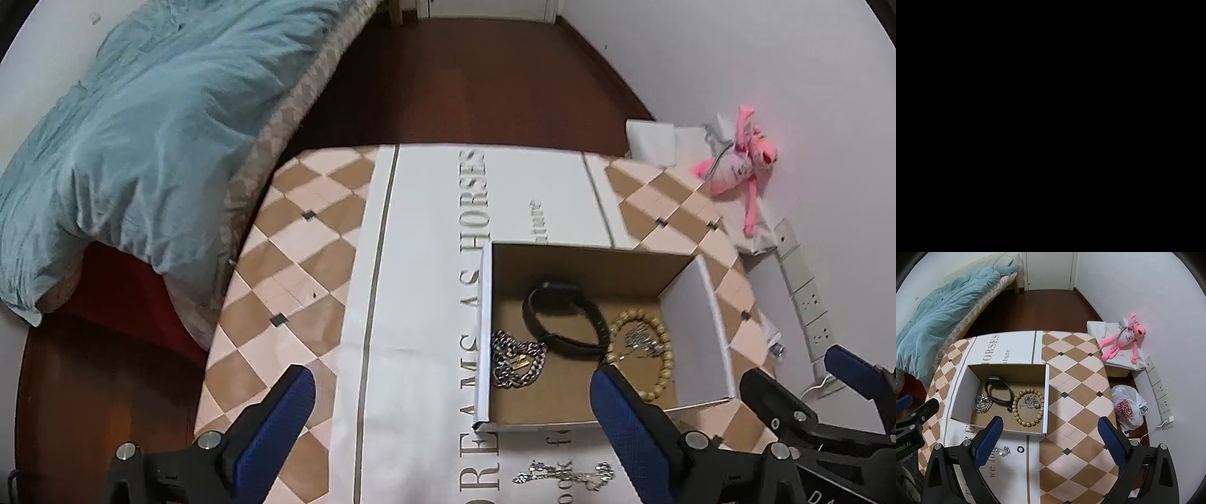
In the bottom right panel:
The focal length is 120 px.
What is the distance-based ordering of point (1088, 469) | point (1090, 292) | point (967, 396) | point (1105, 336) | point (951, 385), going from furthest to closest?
point (1090, 292) → point (1105, 336) → point (951, 385) → point (967, 396) → point (1088, 469)

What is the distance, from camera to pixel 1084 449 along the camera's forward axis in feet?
0.662

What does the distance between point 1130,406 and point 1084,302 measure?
1.664 metres

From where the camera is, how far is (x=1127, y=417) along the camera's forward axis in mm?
510

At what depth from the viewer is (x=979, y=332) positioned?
1.067 meters

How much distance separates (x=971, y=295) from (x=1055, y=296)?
146.7 centimetres

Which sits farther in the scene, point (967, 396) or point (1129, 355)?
point (1129, 355)

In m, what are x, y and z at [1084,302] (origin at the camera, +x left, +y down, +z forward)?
(-0.520, -1.222, 1.424)

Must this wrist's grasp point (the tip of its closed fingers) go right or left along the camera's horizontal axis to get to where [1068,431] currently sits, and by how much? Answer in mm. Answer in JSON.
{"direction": "right", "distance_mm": 35}

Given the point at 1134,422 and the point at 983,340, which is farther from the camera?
the point at 1134,422

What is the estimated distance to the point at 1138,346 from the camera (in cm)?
59.8

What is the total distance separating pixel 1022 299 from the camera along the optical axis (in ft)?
4.858

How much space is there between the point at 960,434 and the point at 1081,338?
43.3 centimetres

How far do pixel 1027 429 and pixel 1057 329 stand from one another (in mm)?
1061

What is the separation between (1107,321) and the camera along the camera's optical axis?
979 millimetres

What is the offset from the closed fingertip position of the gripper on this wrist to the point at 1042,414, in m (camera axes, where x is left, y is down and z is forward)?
(0.015, 0.024, 0.101)

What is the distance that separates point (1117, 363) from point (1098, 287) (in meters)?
1.017

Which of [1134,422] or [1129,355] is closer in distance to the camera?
[1134,422]

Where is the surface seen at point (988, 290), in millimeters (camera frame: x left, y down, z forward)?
(510, -776, 662)

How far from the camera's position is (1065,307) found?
52.39 inches

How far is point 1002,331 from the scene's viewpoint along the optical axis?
1.058 m

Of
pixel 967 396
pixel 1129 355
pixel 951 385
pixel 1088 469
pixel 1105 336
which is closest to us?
pixel 1088 469

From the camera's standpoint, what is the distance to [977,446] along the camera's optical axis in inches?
2.40

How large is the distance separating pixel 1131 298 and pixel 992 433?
101.4 cm

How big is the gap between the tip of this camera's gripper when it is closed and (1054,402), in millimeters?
121

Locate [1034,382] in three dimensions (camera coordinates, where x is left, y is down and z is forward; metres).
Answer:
(0.034, -0.003, 0.261)

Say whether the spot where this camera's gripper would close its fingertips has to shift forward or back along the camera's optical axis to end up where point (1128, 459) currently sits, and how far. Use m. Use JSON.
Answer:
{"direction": "back", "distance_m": 0.077}
